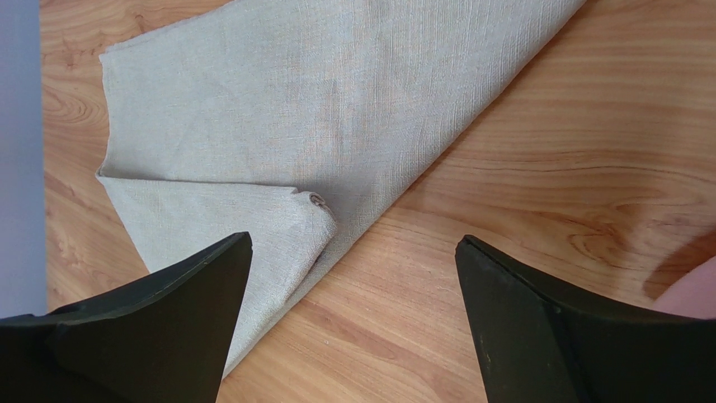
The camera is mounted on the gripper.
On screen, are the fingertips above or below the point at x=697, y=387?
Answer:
Above
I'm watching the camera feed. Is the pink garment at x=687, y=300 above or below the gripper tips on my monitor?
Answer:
Below
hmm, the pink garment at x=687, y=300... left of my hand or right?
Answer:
Right
